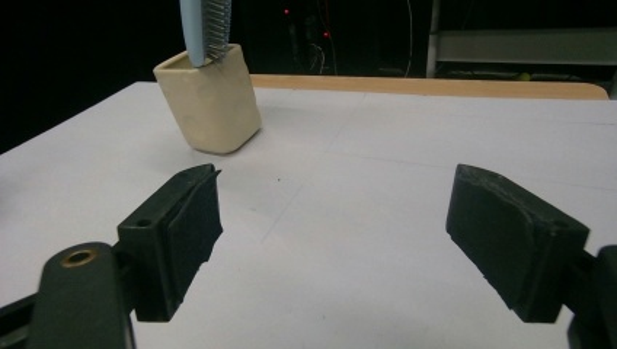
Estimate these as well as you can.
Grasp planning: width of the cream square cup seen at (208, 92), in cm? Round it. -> Approximately 9 cm
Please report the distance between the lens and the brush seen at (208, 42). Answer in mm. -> Approximately 298 mm
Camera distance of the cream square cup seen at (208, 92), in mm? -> Approximately 329 mm
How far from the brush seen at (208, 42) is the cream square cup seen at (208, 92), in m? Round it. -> Approximately 0.05 m
